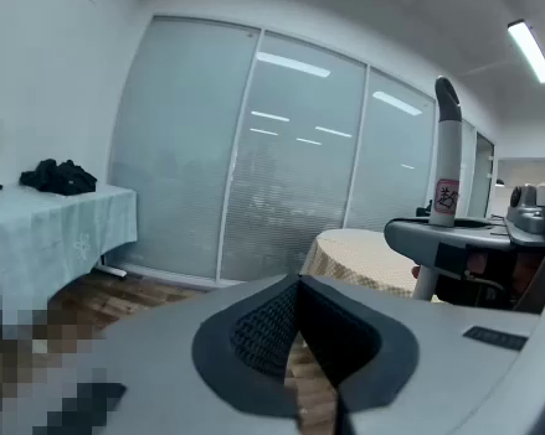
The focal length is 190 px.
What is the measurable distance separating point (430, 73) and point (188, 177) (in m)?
2.991

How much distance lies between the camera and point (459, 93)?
4.923 feet

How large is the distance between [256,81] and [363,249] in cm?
151.4

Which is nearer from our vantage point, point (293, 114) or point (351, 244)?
point (351, 244)

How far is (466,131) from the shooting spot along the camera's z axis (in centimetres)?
168.3

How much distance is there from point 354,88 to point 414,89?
0.857 metres

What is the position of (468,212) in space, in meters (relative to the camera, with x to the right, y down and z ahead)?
(3.051, 0.069, 2.049)

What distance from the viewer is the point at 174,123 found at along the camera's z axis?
4.317ft

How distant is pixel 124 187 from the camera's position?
1392 millimetres

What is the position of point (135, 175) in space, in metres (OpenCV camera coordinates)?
(-1.143, -0.306, 1.381)

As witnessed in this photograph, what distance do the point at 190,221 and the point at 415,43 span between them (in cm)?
321.7

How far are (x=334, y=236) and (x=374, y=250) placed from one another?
0.299 meters

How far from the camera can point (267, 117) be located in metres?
1.391

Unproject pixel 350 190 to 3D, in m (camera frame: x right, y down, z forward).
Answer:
(0.730, -0.243, 1.640)

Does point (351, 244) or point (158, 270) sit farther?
point (158, 270)

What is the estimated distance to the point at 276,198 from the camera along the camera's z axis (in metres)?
1.578

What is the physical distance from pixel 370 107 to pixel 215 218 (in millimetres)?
1776

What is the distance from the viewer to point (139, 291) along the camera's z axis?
1.361 metres

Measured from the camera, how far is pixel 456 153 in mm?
102

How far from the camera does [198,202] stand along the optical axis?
1.507 meters
